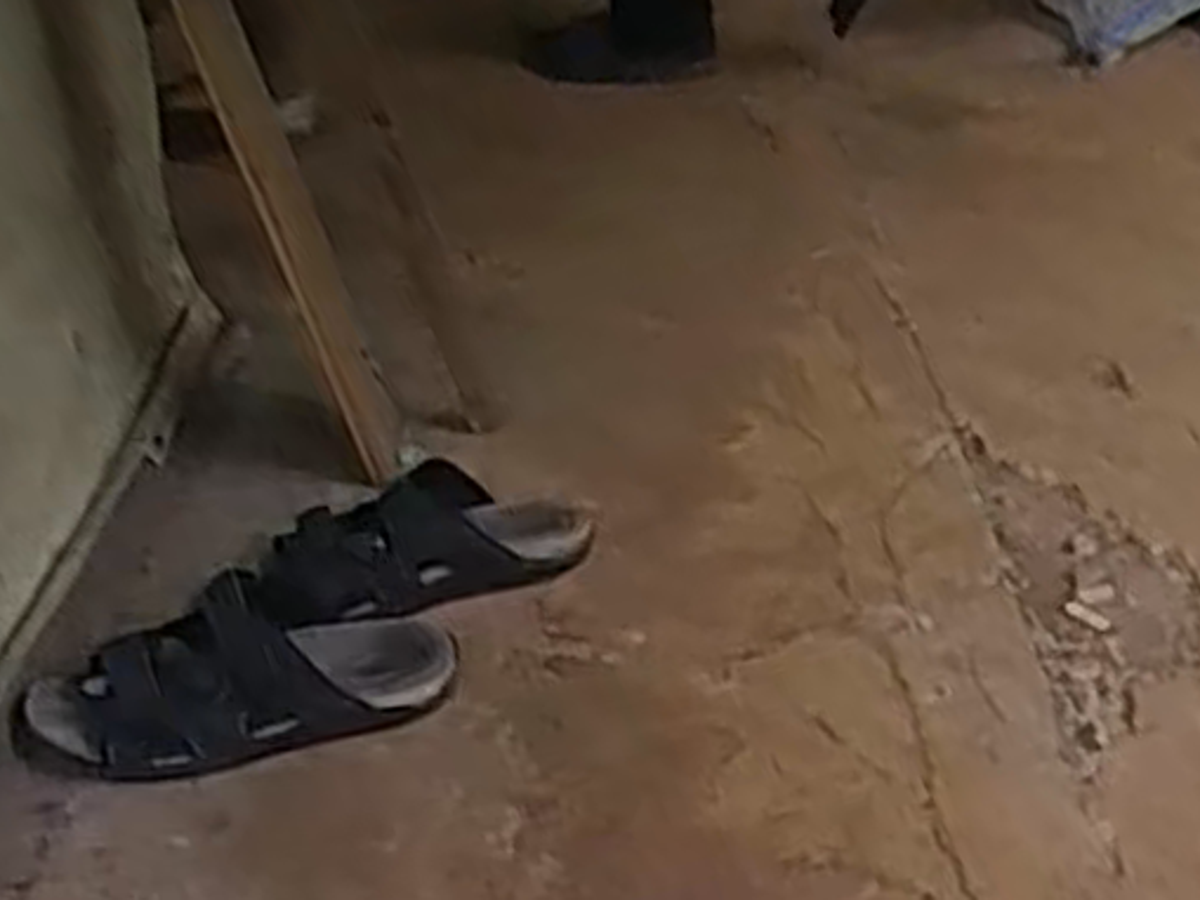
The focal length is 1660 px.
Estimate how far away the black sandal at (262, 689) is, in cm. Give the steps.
Endpoints: (17, 749), (453, 637)
Actual span ≈ 29.8 cm
Span in the image = √((453 - 17)² + (749 - 637)²) = 450 px
Distance = focal length × actual span / span in the image = 1660 × 29.8 / 450 = 109.9 cm
